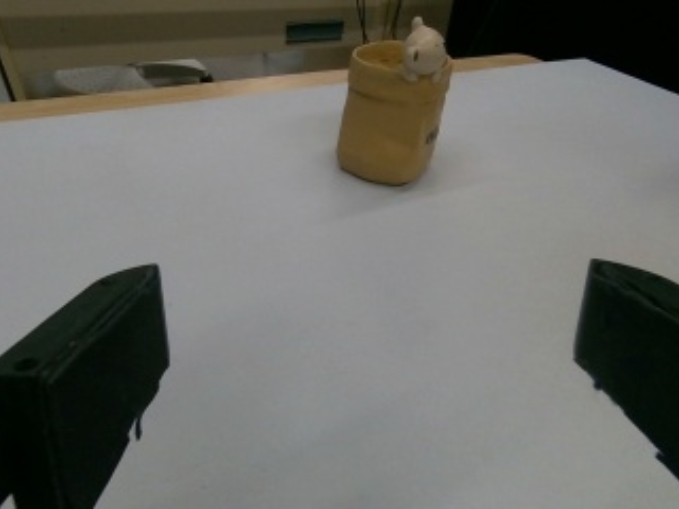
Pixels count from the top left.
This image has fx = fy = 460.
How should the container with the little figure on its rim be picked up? Grip it gently around the body and keep it upright, without pulling on the figure.
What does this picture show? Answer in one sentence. A tan, sack-shaped pot with a small white animal figure on its rim stands on a white tabletop, with two dark gripper fingers in the foreground.
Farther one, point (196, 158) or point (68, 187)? point (196, 158)
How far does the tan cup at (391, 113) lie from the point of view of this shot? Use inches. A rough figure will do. 12
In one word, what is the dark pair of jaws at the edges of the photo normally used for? Gripping
